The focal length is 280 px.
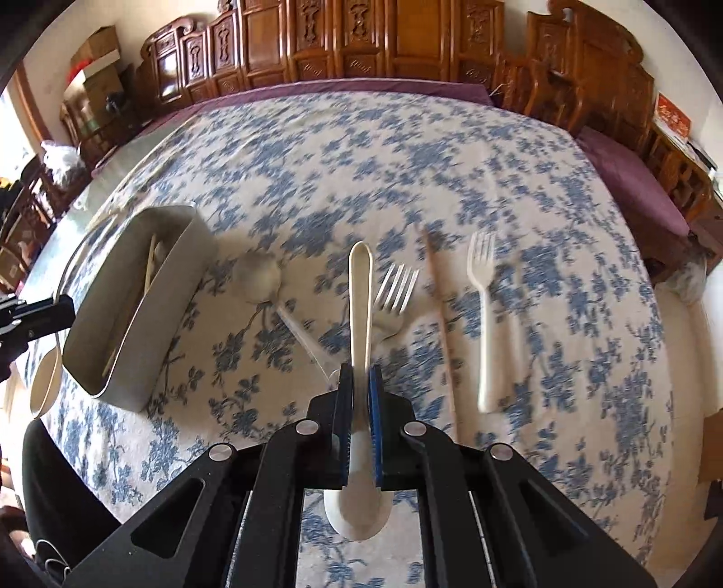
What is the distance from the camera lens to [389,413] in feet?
0.290

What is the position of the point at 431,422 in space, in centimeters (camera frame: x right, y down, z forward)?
(4.8, 7.9, 17.3)

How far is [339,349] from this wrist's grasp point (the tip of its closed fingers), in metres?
0.078

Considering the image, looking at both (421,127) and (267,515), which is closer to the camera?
(267,515)

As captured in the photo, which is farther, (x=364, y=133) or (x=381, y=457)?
(x=364, y=133)

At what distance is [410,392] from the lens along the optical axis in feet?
0.606

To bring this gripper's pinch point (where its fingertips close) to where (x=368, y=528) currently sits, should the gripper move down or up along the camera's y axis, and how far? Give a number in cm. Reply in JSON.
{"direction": "down", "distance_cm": 6.3}

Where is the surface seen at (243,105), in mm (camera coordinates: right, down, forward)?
(-297, -511, 529)

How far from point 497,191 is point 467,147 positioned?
0.360ft

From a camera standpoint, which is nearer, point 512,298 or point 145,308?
point 145,308

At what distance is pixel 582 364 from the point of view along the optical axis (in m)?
0.178

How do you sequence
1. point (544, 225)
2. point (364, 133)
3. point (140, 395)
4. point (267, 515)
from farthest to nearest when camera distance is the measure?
point (364, 133)
point (544, 225)
point (140, 395)
point (267, 515)

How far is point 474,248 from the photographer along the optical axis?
24.3cm

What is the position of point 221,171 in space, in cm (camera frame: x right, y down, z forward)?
(-21.1, -20.3, 35.1)

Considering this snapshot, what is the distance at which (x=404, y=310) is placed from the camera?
21.6 centimetres

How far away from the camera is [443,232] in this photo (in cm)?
25.6

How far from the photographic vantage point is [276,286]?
9.33 inches

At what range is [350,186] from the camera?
0.300m

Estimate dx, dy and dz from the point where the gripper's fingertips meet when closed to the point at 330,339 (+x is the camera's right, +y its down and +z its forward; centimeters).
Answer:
(-2.4, -1.1, 8.0)

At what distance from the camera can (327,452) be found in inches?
2.81

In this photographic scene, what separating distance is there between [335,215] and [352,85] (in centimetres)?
91.9

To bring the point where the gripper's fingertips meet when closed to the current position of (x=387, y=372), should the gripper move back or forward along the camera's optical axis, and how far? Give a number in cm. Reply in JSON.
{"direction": "forward", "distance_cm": 6.4}

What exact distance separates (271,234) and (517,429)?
28.1 centimetres

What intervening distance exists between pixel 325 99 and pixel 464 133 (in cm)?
31.1

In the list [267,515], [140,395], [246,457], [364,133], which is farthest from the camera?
[364,133]

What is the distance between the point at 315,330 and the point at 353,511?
140mm

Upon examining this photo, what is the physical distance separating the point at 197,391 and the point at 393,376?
158mm
